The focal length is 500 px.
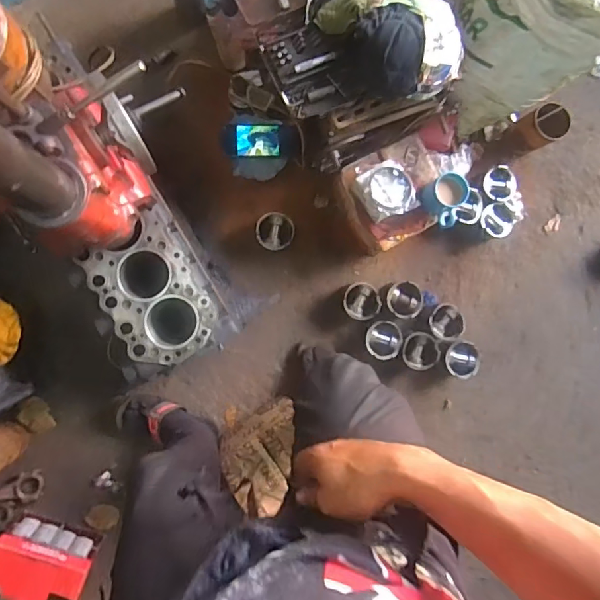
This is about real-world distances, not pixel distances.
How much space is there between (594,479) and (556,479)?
12.0cm

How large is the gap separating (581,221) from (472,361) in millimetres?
550

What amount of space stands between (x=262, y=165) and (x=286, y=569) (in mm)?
877

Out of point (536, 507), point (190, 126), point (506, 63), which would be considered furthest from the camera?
point (190, 126)

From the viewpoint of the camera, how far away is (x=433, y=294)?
137.0 cm

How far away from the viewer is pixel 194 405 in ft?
4.262

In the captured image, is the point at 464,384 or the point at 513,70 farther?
the point at 464,384

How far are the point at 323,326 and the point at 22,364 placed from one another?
2.388 feet

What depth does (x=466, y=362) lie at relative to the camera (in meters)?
1.313

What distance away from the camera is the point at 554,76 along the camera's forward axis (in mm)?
1136

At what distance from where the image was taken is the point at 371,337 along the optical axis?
1.280 m

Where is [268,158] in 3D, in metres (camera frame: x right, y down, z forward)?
(-0.069, -0.323, 1.102)

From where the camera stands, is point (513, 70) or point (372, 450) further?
point (513, 70)

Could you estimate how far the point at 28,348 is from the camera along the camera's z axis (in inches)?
48.45

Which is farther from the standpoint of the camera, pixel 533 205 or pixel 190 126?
pixel 533 205

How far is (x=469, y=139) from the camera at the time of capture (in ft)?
4.404

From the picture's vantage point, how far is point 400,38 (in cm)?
86.1

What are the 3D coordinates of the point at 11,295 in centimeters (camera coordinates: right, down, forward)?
(-66.9, -1.7, 118.2)

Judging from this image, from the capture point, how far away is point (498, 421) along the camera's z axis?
1.382m

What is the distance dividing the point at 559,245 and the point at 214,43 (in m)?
1.119

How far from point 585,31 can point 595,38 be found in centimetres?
2.4

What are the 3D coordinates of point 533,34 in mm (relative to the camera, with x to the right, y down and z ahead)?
(496, -564, 990)

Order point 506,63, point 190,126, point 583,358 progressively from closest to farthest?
point 506,63
point 190,126
point 583,358
